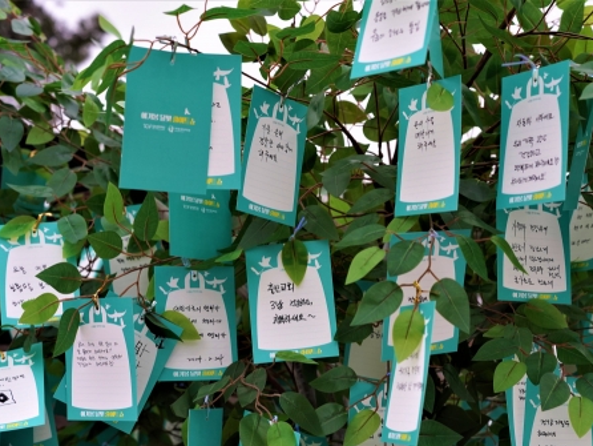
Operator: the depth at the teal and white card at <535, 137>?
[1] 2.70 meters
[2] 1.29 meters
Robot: [2]
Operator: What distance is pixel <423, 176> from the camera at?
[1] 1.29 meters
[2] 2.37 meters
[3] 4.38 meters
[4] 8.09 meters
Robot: [1]
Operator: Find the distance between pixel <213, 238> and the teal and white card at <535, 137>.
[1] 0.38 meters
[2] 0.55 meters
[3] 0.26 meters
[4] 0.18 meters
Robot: [1]
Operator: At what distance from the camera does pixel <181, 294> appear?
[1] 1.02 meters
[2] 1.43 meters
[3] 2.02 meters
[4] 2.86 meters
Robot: [2]
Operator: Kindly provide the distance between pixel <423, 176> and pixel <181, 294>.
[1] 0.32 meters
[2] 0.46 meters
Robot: [1]
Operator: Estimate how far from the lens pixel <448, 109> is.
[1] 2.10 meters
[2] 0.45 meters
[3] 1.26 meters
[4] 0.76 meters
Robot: [3]
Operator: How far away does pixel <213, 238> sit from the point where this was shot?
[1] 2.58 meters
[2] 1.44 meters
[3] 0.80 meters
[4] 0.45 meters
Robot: [2]
